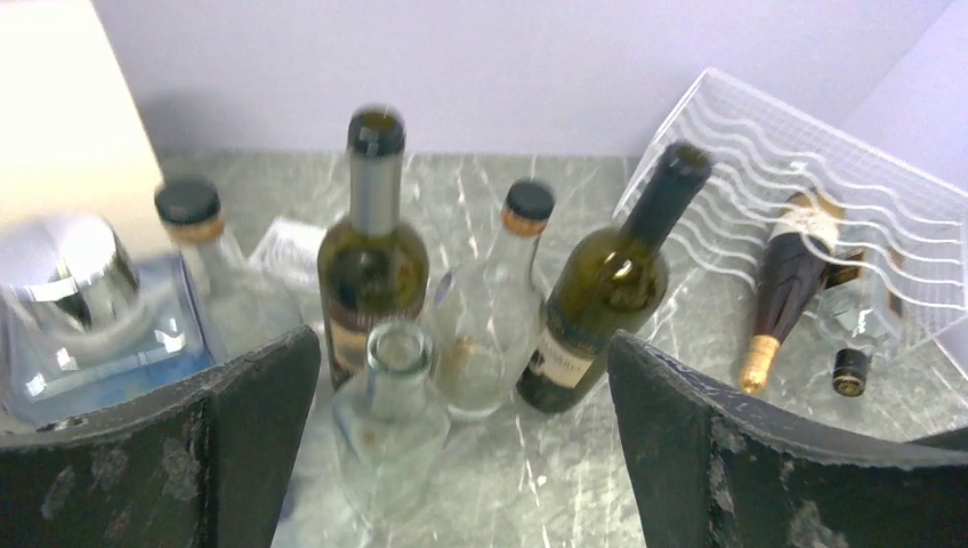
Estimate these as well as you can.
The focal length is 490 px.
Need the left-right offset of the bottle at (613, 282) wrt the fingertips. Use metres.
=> 0.095 m to the right.
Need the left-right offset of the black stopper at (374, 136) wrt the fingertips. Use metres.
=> 0.048 m to the left.
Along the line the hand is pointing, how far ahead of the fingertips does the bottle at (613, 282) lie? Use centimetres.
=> Approximately 13.1 cm.
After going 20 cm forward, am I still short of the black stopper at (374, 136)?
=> Nope.
